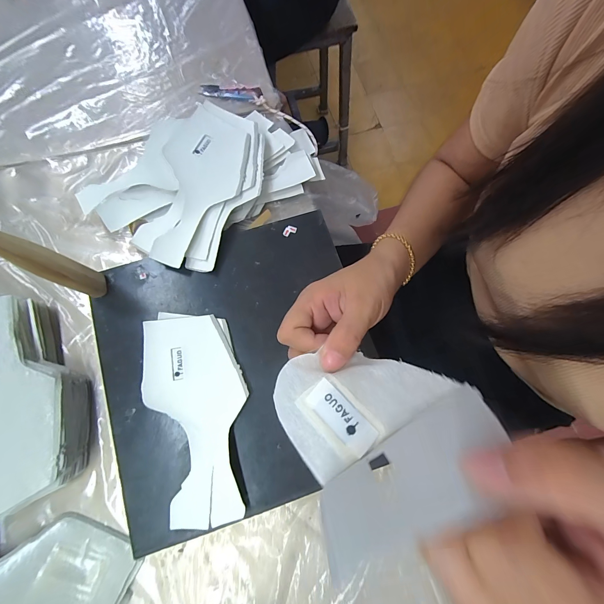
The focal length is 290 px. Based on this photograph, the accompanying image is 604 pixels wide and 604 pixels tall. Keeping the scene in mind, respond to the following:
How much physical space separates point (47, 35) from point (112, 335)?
1.696ft

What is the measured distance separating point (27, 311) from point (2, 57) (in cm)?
43.8

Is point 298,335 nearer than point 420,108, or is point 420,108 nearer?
point 298,335

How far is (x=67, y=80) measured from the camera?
440 millimetres

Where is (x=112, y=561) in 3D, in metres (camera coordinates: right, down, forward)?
(-0.189, 0.260, 0.288)

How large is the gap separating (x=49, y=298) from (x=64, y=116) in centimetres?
27.5

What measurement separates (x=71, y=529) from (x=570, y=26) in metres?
0.572

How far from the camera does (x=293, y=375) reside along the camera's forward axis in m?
0.199

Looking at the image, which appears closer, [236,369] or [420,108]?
[236,369]

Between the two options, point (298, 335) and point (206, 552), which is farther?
point (206, 552)

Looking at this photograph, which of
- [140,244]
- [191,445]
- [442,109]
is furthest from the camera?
[442,109]

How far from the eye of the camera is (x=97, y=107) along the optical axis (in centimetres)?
41.8

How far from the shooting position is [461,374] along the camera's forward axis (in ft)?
1.180

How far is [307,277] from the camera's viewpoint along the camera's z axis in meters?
0.351

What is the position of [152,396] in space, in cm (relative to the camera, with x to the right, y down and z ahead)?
(-15.8, 10.0, 30.4)

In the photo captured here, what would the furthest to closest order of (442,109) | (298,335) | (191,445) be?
1. (442,109)
2. (191,445)
3. (298,335)

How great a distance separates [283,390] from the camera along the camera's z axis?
0.649ft

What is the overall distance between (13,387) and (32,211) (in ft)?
0.765

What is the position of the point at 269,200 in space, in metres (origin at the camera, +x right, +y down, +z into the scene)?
(-0.044, -0.136, 0.386)

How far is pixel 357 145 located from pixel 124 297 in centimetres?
122.9

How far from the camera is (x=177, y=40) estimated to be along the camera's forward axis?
18.17 inches

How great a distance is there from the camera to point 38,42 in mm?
458

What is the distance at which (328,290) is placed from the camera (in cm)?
22.0
